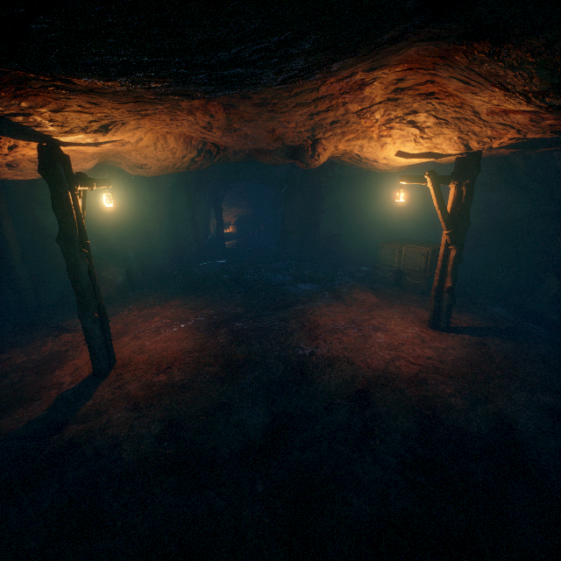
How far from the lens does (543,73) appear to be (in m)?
2.30

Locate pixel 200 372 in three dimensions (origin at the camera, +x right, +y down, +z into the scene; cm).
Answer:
(-182, 208, 638)

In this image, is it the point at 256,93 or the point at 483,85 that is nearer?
the point at 483,85

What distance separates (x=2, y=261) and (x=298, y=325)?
981cm

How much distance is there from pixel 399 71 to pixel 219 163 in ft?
22.4

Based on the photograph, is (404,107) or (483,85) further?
(404,107)

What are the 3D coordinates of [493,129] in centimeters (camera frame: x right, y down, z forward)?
(367, -261, 485)

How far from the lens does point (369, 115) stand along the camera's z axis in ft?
18.0

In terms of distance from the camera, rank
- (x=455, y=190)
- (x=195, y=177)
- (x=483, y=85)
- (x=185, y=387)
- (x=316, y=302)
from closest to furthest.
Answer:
(x=483, y=85), (x=185, y=387), (x=455, y=190), (x=316, y=302), (x=195, y=177)

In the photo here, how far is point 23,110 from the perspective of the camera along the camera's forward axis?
3.27m

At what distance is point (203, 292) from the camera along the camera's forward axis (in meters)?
11.3

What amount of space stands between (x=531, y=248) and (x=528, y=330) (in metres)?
4.68

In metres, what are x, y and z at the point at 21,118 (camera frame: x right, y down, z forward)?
(-3.45, -2.15, 3.73)

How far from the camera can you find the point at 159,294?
11078 mm

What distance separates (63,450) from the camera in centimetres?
439

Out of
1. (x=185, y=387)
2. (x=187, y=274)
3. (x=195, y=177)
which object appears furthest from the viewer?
(x=195, y=177)

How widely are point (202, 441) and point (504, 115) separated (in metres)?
6.85

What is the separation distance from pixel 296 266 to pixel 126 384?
33.5 ft

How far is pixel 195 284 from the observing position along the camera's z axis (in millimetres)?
12391

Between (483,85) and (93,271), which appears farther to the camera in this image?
(93,271)

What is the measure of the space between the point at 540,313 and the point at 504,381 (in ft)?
15.4

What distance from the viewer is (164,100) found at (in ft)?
10.6

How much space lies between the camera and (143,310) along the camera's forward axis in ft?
31.5
